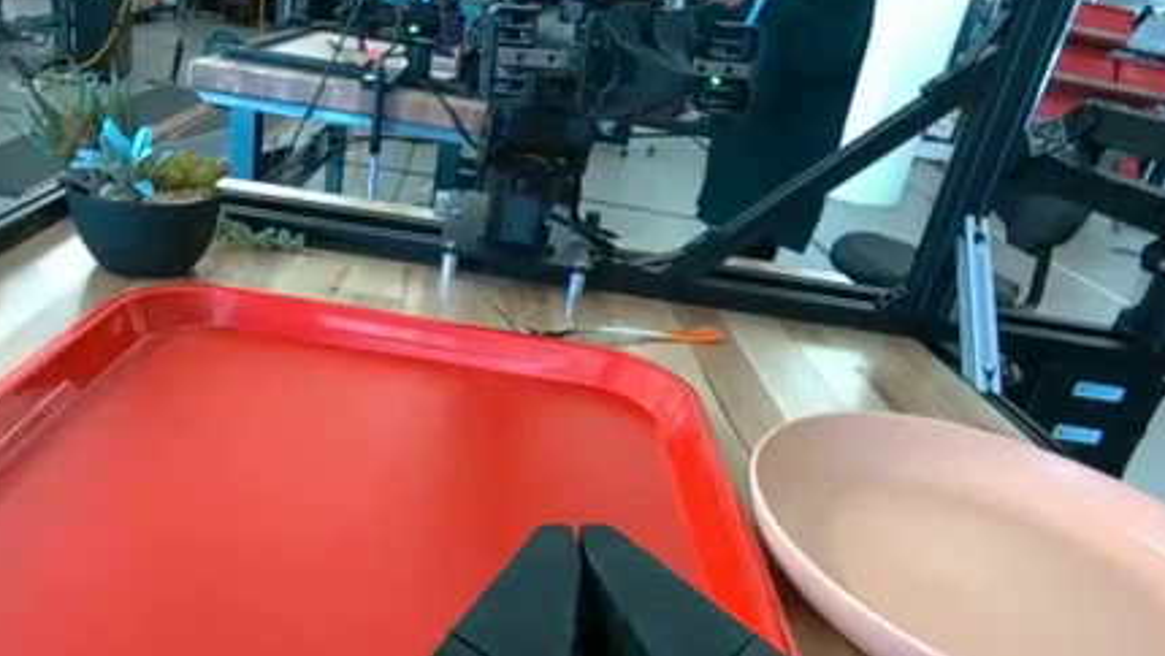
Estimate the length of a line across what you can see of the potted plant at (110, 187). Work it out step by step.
Physical size ≈ 8.5 cm
Edges: (79, 233), (150, 130)
Size in pixels = √((150 - 79)² + (233 - 130)²) = 125 px
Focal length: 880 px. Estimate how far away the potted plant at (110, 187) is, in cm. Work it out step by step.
Distance = focal length × physical size / size in pixels = 880 × 8.5 / 125 = 59.8 cm
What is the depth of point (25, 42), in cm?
500.6
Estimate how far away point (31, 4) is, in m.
4.959
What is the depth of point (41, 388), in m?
0.434
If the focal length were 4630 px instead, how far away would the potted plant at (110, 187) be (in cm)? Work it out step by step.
Distance = focal length × physical size / size in pixels = 4630 × 8.5 / 125 = 314.8 cm
